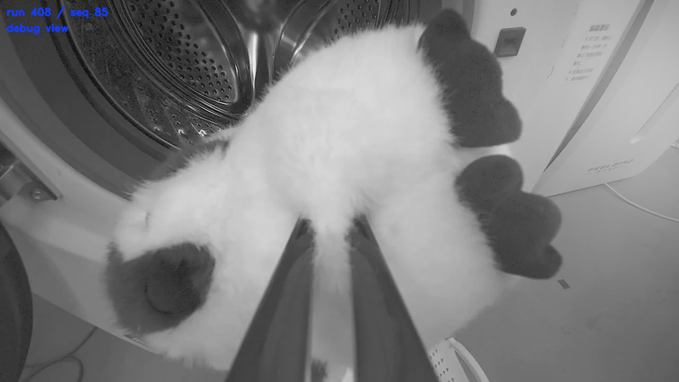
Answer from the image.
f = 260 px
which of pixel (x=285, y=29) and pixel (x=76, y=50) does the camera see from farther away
Pixel (x=285, y=29).
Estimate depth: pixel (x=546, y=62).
Roughly 0.211 m.
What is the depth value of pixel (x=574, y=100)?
Roughly 0.237 m.
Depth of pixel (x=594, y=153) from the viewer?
Roughly 0.567 m.
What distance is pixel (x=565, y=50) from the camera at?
Roughly 0.199 m.
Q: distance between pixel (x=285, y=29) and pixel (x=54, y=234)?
Roughly 0.446 m.
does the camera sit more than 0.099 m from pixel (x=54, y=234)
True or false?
True.
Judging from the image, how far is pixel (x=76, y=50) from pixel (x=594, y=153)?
Roughly 0.897 m.
